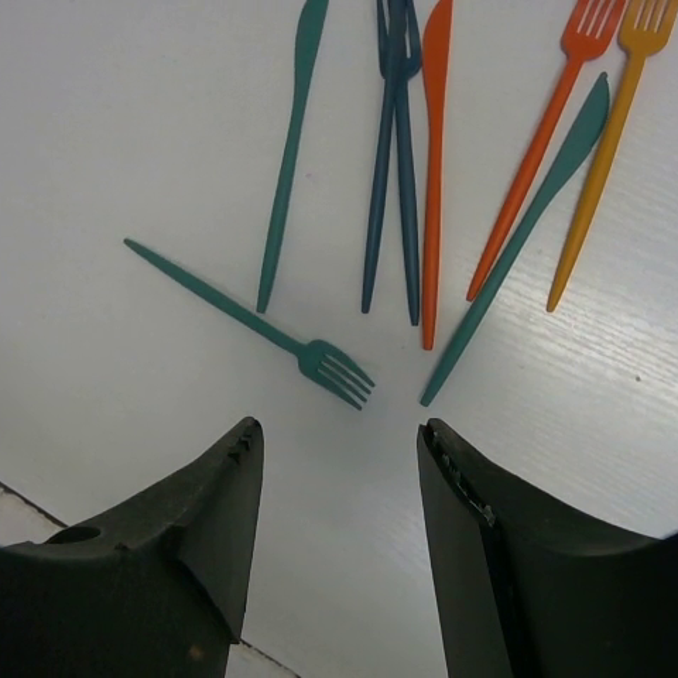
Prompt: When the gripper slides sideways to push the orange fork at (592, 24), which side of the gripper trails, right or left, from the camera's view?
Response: left

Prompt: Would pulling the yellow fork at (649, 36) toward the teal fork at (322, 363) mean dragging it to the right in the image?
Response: no

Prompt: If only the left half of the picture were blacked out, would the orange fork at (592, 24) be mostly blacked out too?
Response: no

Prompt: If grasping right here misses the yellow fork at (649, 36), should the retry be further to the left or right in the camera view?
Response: right

